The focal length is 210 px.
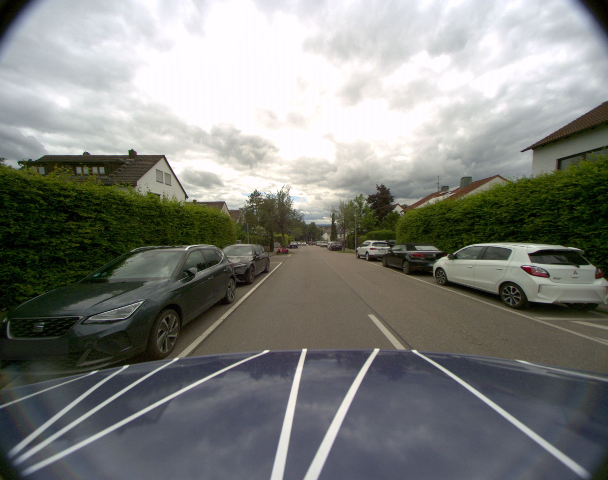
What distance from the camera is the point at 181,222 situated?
8907 mm

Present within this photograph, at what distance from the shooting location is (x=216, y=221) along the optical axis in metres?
12.0

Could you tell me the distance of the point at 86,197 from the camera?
5.02m

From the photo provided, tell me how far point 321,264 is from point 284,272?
14.6 ft

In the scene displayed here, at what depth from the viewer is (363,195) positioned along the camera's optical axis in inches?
1640

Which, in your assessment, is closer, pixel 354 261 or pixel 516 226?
pixel 516 226

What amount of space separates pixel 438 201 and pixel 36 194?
18.1 m

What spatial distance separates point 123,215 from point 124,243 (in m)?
0.84

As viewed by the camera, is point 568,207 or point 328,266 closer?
point 568,207

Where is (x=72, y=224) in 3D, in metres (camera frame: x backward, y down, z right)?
(-5.32, -0.45, -5.81)

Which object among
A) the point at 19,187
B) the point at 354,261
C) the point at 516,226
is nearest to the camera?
the point at 19,187

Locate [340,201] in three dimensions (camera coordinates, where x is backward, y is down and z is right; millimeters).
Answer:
(-30701, -5853, 5093)

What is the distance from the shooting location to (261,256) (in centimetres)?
1003

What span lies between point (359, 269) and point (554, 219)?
7682 mm

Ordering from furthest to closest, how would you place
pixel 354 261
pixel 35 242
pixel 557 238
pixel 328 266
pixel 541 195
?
pixel 354 261 > pixel 328 266 > pixel 541 195 > pixel 557 238 > pixel 35 242

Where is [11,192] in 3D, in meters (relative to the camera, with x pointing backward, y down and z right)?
(-3.79, -0.89, -5.22)

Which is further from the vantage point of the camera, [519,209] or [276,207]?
[276,207]

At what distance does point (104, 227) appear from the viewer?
5.57 meters

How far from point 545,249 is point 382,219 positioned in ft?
133

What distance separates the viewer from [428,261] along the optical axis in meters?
8.73

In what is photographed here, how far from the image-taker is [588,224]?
6150mm

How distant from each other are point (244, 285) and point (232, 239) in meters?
9.18

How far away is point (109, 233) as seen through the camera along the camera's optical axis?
5720 mm
